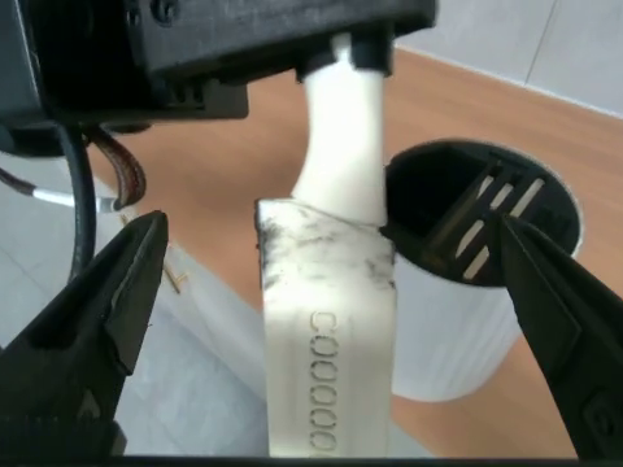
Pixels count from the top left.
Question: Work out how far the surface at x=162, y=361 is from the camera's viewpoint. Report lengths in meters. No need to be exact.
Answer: 1.34 m.

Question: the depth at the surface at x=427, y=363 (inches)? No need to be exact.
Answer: 14 in.

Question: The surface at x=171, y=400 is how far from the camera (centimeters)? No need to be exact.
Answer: 125 cm.

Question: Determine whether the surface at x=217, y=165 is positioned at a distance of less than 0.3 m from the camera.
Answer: No.

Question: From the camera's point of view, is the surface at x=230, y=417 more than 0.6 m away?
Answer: Yes.

